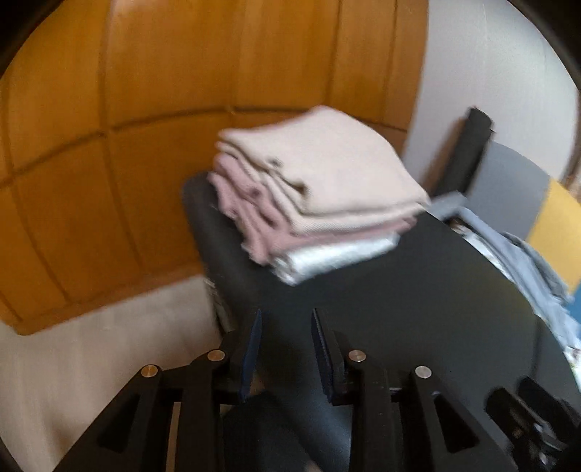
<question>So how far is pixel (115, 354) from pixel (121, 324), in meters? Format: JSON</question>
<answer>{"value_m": 0.14}</answer>
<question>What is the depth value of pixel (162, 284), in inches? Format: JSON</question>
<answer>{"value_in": 33}</answer>
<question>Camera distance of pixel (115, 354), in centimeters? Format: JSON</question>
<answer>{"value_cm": 61}</answer>
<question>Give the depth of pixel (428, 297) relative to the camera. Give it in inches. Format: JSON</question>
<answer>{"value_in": 11}</answer>
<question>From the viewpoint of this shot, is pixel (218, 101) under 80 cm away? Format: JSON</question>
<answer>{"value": true}</answer>
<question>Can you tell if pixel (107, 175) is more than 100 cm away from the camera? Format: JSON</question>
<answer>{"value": false}</answer>
